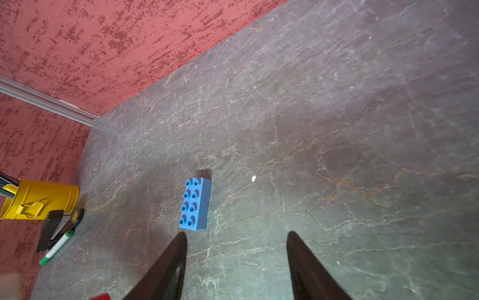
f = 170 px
The left/right displacement of the blue brick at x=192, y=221 relative to the tool tip is 6 cm left.
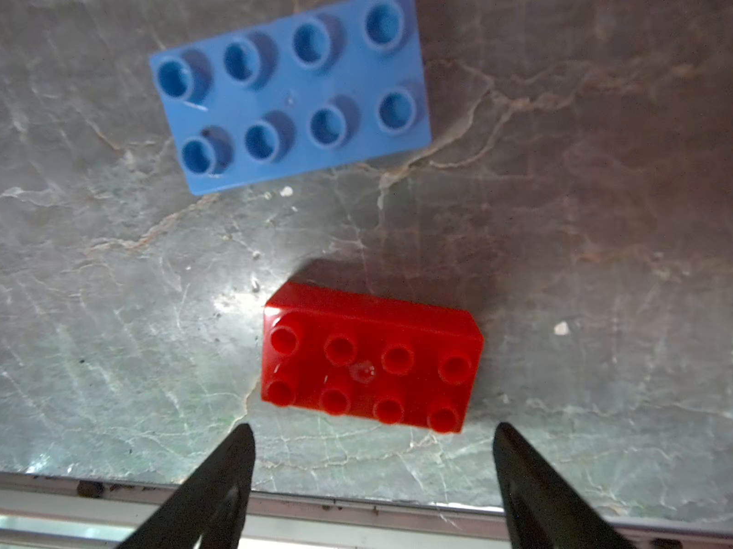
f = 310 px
The left/right displacement of the blue brick at x=292, y=96 relative to the tool tip is 2 cm left.
